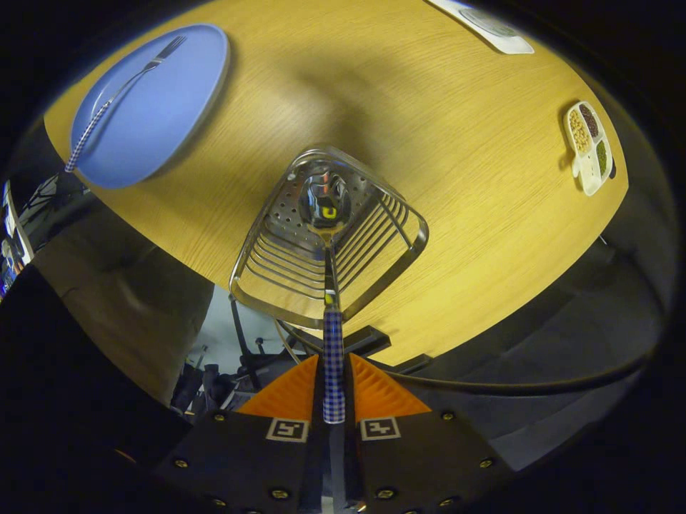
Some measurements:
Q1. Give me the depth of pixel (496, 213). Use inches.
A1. 7.9 inches

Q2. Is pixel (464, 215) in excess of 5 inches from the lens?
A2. Yep

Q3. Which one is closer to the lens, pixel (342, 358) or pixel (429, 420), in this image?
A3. Pixel (429, 420)

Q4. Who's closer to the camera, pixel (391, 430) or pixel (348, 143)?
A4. Pixel (391, 430)

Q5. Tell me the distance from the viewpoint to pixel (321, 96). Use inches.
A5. 5.3 inches

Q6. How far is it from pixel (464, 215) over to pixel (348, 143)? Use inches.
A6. 5.2 inches

